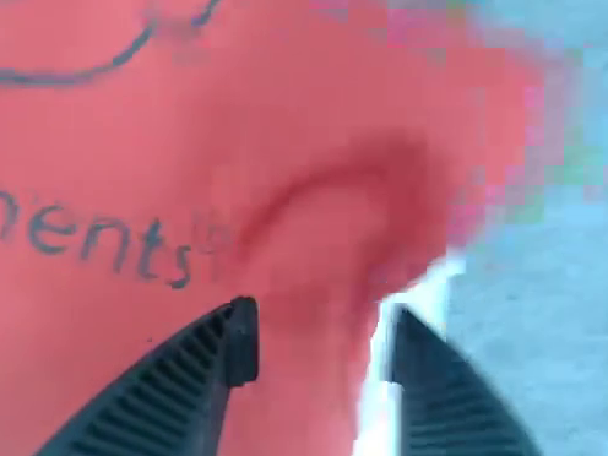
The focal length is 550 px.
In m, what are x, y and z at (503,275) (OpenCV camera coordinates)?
(0.071, 0.017, 0.198)

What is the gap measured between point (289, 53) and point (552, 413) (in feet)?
0.525

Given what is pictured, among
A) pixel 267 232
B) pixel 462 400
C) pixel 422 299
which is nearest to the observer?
pixel 462 400

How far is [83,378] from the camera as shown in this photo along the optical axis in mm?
168

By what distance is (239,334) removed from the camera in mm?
118

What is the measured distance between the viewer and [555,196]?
19.8 centimetres

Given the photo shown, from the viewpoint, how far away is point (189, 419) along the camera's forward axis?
9.3 centimetres

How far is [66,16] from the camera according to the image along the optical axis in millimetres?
163

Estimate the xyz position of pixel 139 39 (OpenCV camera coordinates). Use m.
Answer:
(-0.050, -0.057, 0.169)

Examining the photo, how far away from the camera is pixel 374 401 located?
0.180 m

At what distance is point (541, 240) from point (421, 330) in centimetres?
10.1

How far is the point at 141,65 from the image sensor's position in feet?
0.555

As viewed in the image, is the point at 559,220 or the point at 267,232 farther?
the point at 559,220

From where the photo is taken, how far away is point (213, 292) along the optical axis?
16.9 centimetres

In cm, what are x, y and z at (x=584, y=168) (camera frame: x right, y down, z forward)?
(10.1, -2.1, 20.0)

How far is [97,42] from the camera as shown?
166 mm

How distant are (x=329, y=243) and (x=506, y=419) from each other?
86 mm

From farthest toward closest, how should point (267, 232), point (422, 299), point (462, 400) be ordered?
point (422, 299), point (267, 232), point (462, 400)

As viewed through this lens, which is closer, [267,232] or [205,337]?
[205,337]

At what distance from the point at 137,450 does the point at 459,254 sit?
13.8 cm

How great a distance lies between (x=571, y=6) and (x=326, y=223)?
0.117 meters

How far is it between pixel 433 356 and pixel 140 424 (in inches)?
2.24
